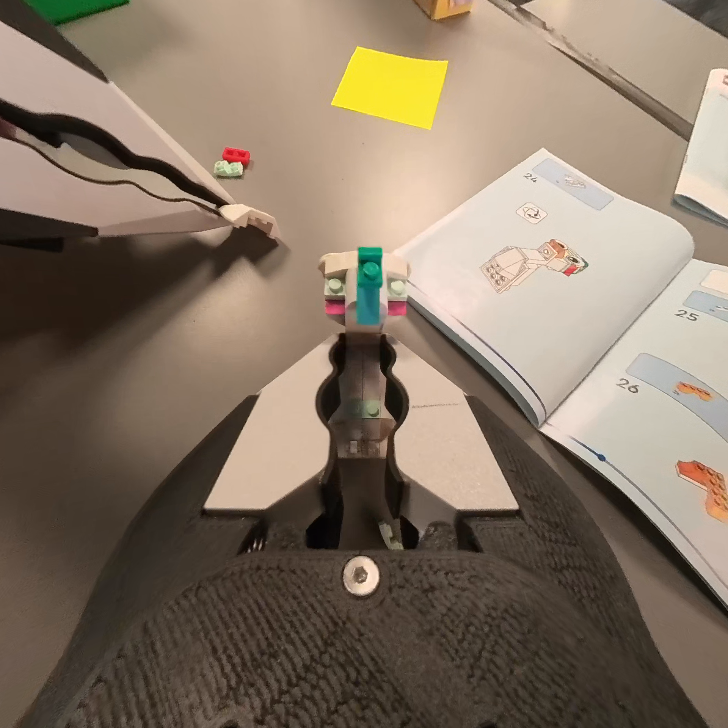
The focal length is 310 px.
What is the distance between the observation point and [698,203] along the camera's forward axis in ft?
0.719

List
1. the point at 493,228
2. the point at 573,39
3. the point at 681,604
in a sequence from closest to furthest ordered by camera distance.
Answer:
the point at 681,604, the point at 493,228, the point at 573,39

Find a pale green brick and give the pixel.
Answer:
(223, 169)

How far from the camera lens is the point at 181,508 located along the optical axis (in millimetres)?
64

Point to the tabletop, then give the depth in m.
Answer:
[118,315], 0.162 m

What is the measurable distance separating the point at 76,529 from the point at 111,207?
0.139 m

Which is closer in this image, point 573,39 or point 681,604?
point 681,604

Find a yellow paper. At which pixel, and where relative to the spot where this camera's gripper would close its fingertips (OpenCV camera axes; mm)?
(390, 87), offset (21, -204, 88)

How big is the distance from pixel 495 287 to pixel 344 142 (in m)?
0.150

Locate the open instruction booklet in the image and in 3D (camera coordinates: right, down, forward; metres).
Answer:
(551,295), at (0.107, -0.039, 0.173)

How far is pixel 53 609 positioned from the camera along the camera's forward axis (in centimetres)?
11.9

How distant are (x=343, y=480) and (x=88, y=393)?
0.426 ft

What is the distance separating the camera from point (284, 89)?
23.1 cm

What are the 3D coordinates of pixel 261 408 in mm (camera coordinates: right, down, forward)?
(-30, 13, 91)

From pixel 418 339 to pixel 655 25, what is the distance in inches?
17.04

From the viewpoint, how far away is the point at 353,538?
135 mm

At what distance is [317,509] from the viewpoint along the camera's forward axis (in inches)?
2.87

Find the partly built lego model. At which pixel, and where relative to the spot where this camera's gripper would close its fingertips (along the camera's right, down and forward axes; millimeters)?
[364,283], offset (1, -14, -50)

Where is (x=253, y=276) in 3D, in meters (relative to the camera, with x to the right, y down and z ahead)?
(-0.063, -0.050, 0.176)

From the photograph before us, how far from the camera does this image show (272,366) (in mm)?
159

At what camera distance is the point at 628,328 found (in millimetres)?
178

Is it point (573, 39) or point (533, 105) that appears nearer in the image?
point (533, 105)
